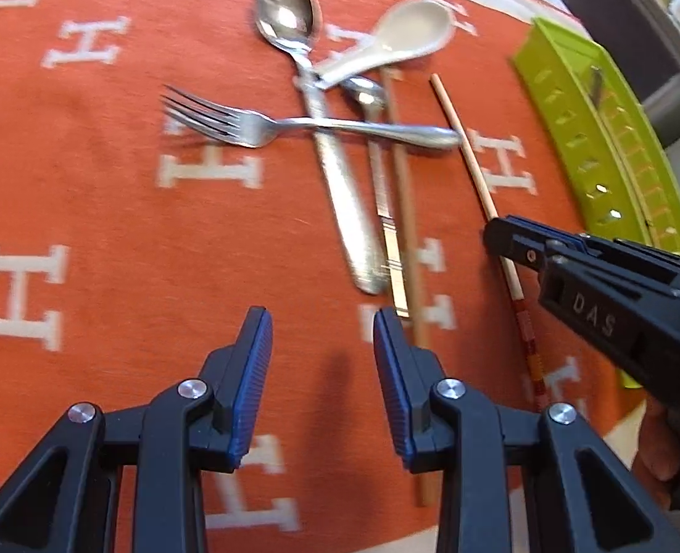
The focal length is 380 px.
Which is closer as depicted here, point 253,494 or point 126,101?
point 253,494

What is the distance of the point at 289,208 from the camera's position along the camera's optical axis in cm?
16.8

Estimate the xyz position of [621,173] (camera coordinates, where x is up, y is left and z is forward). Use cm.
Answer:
(5.7, -18.5, 19.0)

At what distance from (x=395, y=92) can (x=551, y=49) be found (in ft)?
0.46

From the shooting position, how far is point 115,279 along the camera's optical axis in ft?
0.45

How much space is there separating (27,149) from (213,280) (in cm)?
12.0

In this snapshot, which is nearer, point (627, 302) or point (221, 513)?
point (627, 302)

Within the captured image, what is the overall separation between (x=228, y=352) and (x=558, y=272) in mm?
107

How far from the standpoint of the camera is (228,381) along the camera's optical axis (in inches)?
3.39

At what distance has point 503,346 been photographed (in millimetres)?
185

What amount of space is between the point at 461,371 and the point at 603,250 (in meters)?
0.09

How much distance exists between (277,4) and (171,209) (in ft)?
0.45

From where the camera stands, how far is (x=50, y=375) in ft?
0.39

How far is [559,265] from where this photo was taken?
11.5cm

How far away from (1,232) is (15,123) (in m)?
0.06

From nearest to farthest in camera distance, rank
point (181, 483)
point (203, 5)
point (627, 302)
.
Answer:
1. point (181, 483)
2. point (627, 302)
3. point (203, 5)

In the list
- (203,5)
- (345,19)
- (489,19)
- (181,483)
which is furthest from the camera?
(489,19)

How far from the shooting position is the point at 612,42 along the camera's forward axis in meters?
0.55

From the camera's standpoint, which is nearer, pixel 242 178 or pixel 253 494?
pixel 253 494

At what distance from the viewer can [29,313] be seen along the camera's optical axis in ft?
0.40

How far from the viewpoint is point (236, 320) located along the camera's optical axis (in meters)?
0.15

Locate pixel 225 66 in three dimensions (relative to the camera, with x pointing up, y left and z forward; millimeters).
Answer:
(112, 62, 176)

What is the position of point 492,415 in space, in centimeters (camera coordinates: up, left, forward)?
(-3.1, -3.3, 7.4)
